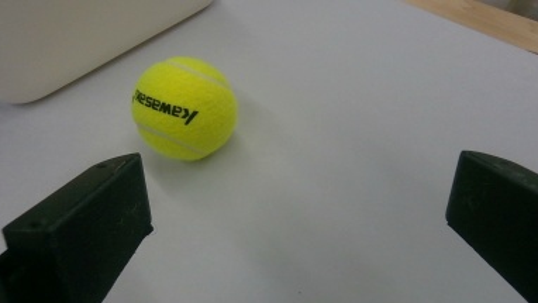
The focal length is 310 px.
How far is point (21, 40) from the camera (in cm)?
22.1
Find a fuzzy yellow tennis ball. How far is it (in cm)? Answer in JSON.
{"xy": [183, 102], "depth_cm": 17.5}
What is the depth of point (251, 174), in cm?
21.6
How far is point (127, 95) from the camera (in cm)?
26.4
